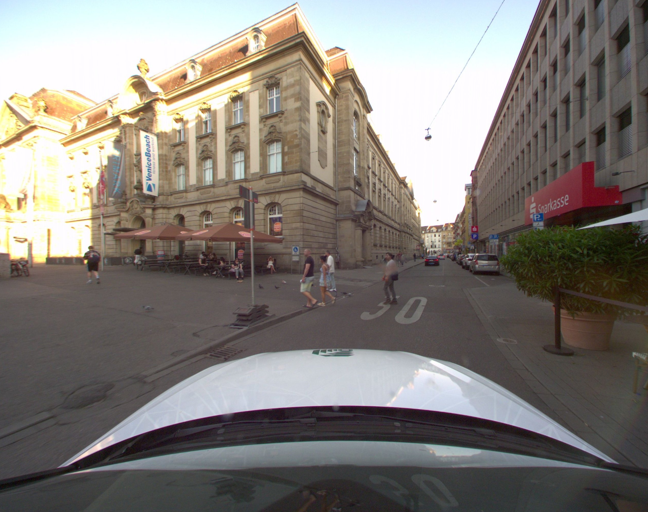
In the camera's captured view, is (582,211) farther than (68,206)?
No

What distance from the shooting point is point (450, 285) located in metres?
12.0

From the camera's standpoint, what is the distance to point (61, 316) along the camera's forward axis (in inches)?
240

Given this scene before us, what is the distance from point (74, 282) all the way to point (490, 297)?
1811 cm

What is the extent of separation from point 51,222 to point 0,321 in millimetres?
40583

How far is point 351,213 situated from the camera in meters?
23.6

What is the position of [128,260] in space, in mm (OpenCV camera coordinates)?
(-17692, 364, 22844)

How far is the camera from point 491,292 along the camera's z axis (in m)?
9.39

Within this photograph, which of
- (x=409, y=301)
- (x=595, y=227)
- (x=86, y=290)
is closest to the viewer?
(x=595, y=227)

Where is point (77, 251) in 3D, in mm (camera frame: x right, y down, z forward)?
(-32776, -615, 33724)

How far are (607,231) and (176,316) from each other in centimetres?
872

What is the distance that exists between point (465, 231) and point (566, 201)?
225 feet

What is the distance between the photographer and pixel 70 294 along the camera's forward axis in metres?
9.08

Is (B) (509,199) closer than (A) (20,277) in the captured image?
No

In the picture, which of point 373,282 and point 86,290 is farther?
point 373,282

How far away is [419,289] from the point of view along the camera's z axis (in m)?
11.1

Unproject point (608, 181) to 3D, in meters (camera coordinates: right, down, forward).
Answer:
(12.96, -3.36, 10.98)

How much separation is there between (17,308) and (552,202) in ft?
75.3

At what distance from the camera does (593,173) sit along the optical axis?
1072 cm

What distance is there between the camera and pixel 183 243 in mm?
25810

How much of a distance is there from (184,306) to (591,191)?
16.8 meters

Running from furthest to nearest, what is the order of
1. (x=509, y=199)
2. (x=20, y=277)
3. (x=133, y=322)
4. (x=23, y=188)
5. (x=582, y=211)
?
(x=23, y=188) → (x=509, y=199) → (x=20, y=277) → (x=582, y=211) → (x=133, y=322)

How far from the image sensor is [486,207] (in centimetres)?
4308
